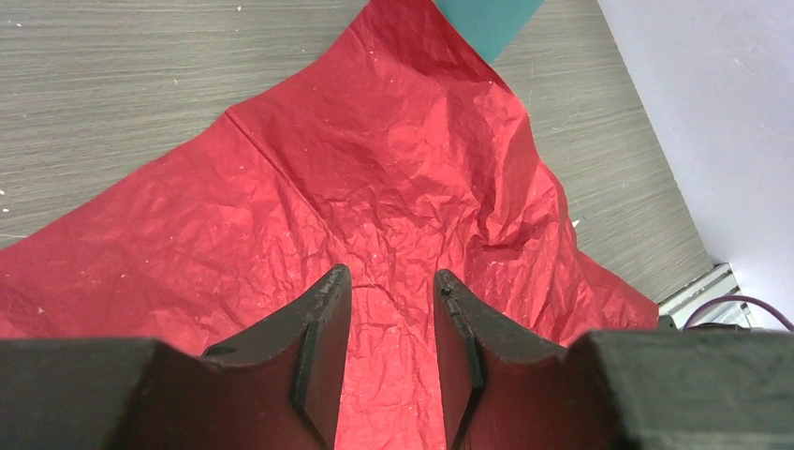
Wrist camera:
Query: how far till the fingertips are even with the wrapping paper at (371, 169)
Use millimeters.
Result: About 248 mm, forward only.
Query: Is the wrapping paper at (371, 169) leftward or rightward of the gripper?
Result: Looks like left.
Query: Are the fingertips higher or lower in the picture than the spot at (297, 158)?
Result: The fingertips are lower in the picture.
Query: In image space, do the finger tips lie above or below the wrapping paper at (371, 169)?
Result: The finger tips appear below the wrapping paper at (371, 169) in the picture.
